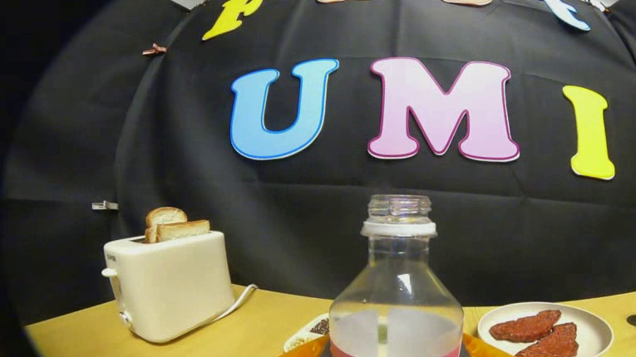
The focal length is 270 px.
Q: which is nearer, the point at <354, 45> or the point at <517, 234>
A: The point at <517, 234>.
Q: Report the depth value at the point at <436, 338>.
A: 7.9 cm.
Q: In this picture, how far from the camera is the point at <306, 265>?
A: 59.4 cm.
